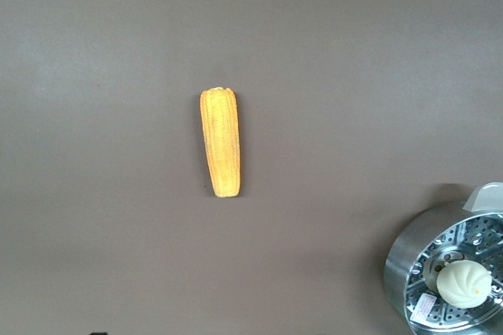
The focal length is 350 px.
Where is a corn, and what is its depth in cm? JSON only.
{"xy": [219, 114], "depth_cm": 47.7}
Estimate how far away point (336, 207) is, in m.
0.559
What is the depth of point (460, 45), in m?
0.498
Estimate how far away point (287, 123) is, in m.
0.524
